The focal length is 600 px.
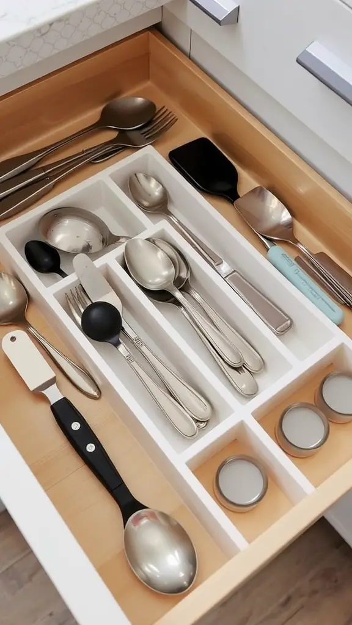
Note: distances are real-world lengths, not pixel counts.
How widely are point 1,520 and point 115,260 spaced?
2.08 ft

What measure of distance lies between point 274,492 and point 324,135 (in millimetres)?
397

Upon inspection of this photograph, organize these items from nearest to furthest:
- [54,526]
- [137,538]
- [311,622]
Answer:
[54,526] → [137,538] → [311,622]

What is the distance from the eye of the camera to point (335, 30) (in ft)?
1.90

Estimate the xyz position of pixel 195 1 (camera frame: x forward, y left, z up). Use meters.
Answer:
(0.69, -0.02, 0.35)

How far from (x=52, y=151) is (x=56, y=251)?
160mm

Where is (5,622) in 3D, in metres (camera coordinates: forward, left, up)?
(1.04, 0.29, -0.54)

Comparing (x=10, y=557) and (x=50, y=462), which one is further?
(x=10, y=557)

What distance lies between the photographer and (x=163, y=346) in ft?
2.36

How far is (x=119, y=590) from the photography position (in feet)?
1.94

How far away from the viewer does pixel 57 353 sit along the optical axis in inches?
27.3

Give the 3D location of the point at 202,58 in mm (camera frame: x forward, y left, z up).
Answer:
(818, -36, 347)

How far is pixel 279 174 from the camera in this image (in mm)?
782

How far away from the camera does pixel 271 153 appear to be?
771 millimetres

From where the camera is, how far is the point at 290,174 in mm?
763

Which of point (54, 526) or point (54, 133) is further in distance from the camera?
point (54, 133)

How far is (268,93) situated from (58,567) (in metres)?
0.56

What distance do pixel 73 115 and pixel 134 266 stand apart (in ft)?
0.89

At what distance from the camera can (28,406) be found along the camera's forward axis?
68cm

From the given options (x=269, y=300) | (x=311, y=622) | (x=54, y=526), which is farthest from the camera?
(x=311, y=622)

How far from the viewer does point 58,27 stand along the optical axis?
0.66 m

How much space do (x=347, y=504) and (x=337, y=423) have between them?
317mm

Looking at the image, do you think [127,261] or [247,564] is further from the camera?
[127,261]
